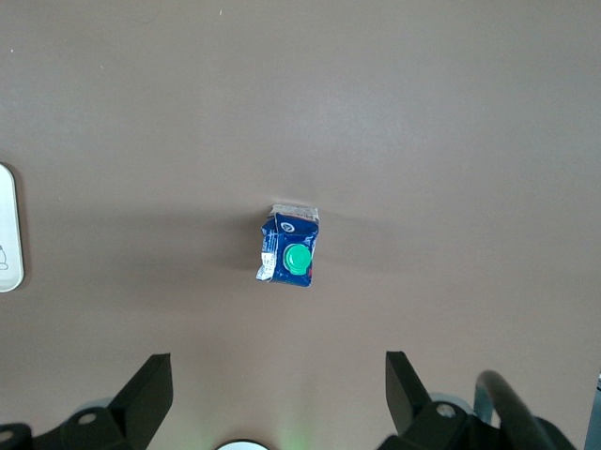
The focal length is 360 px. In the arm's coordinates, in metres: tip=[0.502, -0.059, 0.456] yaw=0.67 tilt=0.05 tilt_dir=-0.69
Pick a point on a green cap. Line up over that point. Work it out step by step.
Green cap: pixel (297, 255)
Spot straight below the gripper: (288, 241)
Error right in the picture: about 0.009 m
Error up in the picture: about -0.016 m
Picture right, in the arm's axes = (cos(yaw), sin(yaw)) = (cos(0.67), sin(0.67)) = (0.784, 0.621)
Picture up, in the arm's axes = (-sin(yaw), cos(yaw)) = (-0.621, 0.784)
Move = error right * picture right + error up * picture up = 0.009 * (0.784, 0.621) + (-0.016) * (-0.621, 0.784) = (0.017, -0.007) m
New position = tip + move = (0.502, -0.059) + (0.017, -0.007) = (0.519, -0.066) m
Distance to move = sqrt(0.017^2 + (-0.007)^2) = 0.018 m
Lined up before moving (within 0.02 m)? 0.018 < 0.02, so yes
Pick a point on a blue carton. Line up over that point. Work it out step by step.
Blue carton: pixel (291, 229)
Spot straight below the gripper: (288, 241)
Error right in the picture: about 0.003 m
Error up in the picture: about 0.012 m
Picture right, in the arm's axes = (cos(yaw), sin(yaw)) = (cos(0.67), sin(0.67)) = (0.784, 0.621)
Picture up, in the arm's axes = (-sin(yaw), cos(yaw)) = (-0.621, 0.784)
Move = error right * picture right + error up * picture up = 0.003 * (0.784, 0.621) + 0.012 * (-0.621, 0.784) = (-0.005, 0.011) m
New position = tip + move = (0.502, -0.059) + (-0.005, 0.011) = (0.497, -0.048) m
Distance to move = sqrt((-0.005)^2 + 0.011^2) = 0.012 m
Lined up before moving (within 0.02 m)? 0.012 < 0.02, so yes
